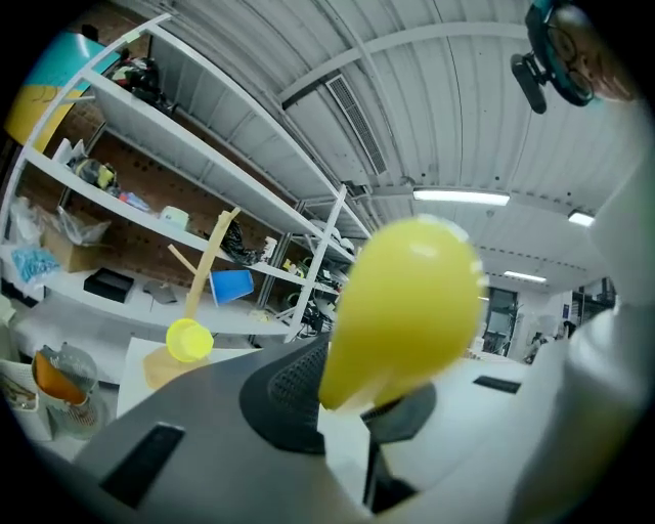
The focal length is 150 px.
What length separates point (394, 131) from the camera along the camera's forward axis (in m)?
1.449

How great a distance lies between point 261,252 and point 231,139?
1055mm

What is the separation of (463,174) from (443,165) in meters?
0.320

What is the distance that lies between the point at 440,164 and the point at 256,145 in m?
2.176

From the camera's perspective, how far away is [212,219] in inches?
45.38

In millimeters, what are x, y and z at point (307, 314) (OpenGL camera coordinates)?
(-233, -558, -1494)

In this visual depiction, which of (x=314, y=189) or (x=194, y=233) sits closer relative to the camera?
(x=194, y=233)

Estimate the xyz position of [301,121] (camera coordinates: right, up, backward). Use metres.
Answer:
(-0.328, 1.554, -1.372)

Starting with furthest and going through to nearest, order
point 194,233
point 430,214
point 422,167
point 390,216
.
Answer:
point 390,216, point 430,214, point 422,167, point 194,233

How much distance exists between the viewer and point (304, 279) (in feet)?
4.109

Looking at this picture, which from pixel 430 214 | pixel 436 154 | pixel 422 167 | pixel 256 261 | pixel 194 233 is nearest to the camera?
pixel 256 261

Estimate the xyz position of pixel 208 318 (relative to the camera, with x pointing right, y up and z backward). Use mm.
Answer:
(-748, -364, -764)

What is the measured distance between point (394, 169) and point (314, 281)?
2002 mm

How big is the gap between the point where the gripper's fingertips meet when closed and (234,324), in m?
1.050

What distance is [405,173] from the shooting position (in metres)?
2.004

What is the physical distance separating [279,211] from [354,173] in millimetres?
1410

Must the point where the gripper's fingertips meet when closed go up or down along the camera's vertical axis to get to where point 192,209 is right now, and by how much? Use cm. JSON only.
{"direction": "up", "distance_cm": 47.5}

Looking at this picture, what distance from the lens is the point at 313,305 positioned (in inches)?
62.20

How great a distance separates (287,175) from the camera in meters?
1.367

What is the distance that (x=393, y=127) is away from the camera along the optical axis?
1.403 metres

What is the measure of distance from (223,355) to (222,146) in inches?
63.60

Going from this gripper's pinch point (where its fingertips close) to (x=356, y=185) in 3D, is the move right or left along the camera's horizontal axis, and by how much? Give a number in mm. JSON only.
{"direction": "right", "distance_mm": 392}

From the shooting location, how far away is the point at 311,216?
2.027 metres

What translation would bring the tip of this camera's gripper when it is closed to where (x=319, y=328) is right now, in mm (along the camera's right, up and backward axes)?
(-110, -595, -1270)

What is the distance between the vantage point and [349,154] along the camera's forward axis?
5.501 ft

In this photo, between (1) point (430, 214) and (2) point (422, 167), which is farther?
(1) point (430, 214)

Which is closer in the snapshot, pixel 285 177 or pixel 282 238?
pixel 285 177
